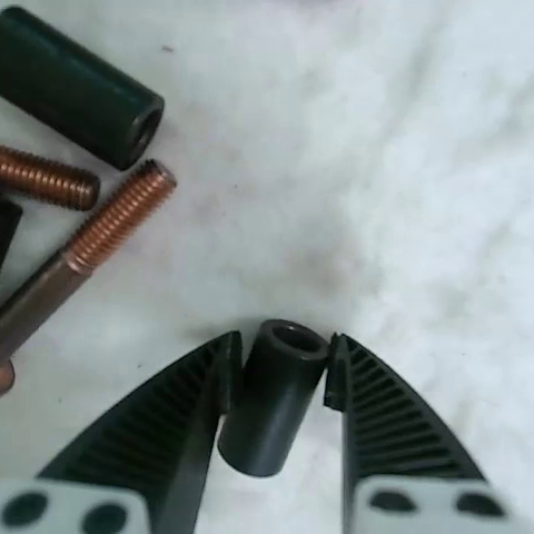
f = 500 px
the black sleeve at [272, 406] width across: 17 mm
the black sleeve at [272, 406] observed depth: 121 mm
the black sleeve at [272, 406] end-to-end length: 40 mm
